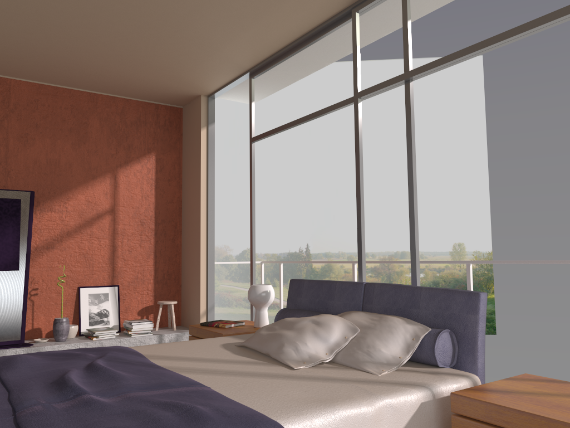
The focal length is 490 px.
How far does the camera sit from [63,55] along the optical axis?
16.1 ft

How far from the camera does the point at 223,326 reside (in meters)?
3.98

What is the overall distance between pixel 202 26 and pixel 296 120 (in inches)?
46.4

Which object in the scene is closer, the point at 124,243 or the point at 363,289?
the point at 363,289

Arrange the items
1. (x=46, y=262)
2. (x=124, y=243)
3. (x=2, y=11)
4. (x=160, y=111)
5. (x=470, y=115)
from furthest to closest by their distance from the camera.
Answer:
1. (x=470, y=115)
2. (x=160, y=111)
3. (x=124, y=243)
4. (x=46, y=262)
5. (x=2, y=11)

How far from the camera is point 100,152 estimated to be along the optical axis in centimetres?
597

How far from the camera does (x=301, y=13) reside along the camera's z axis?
4136 millimetres

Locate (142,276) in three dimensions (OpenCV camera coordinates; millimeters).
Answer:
(-1768, 779, 6137)

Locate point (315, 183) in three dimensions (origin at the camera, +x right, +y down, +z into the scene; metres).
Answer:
(1.44, -1.44, 22.99)

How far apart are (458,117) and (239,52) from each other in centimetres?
1987

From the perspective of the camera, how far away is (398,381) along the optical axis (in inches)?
86.2

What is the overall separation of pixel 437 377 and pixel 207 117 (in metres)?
4.68

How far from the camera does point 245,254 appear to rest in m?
23.0

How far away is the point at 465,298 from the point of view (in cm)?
255

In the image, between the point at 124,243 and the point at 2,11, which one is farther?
the point at 124,243

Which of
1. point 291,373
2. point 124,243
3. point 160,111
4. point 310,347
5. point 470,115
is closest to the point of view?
point 291,373

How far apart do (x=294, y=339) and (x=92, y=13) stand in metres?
3.19

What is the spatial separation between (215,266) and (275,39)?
19.2 m

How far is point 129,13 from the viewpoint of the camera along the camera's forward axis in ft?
13.4

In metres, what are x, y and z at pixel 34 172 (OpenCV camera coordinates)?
(-2.81, -0.47, 5.54)

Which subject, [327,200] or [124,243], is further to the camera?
[327,200]

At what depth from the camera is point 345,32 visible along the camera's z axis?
4499 millimetres

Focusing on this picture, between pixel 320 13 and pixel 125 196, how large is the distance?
131 inches
